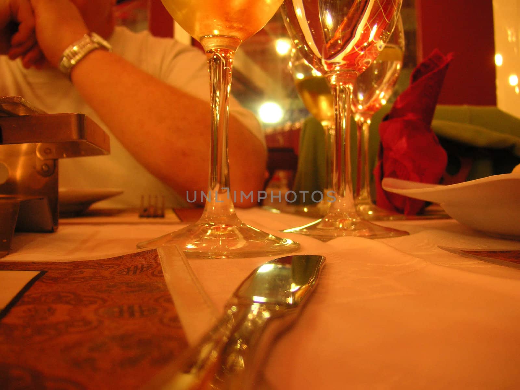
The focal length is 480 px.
Question: wondering how long the wine glass stem seen at x=219, y=137 is
I need it in millimeters. A rough figure will do. Format: JSON
Answer: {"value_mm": 85}

Question: How far apart, point to point, are the wine glass seen at x=364, y=111 and the wine glass stem seen at x=219, y=137 in millimeters? A rough figure will do. Format: JSON
Answer: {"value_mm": 183}

